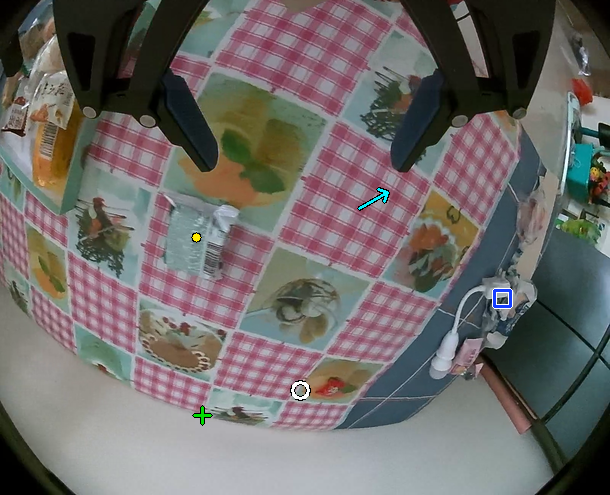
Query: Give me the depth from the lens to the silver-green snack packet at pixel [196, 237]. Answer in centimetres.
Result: Looks like 17.8 cm.
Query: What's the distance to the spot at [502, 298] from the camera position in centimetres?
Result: Around 27.4 cm.
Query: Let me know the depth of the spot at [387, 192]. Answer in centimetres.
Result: Around 22.0 cm.
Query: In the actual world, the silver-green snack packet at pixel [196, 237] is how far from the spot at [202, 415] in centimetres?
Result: It's about 34.9 cm.
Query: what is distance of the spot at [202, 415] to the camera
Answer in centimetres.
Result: Depth: 28.7 cm.
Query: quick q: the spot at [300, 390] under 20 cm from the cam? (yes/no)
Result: No.
